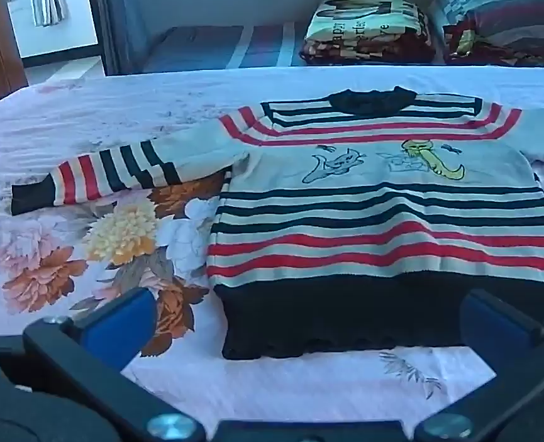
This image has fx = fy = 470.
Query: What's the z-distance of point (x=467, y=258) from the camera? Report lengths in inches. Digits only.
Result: 18.5
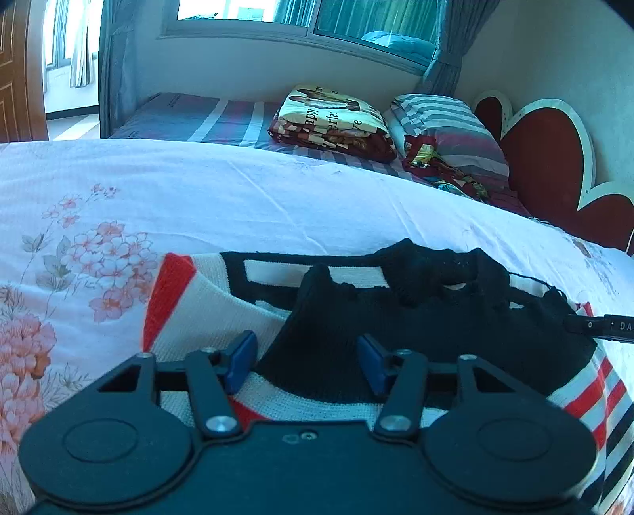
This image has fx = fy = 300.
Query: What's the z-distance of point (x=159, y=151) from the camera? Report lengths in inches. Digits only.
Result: 12.3
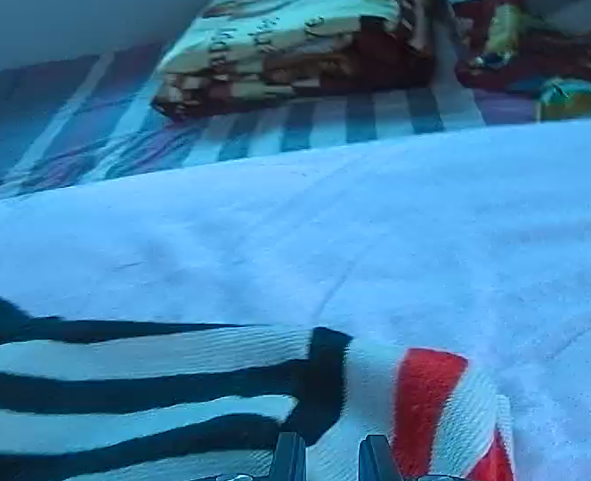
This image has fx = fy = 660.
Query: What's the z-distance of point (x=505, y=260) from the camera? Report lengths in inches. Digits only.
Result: 11.4
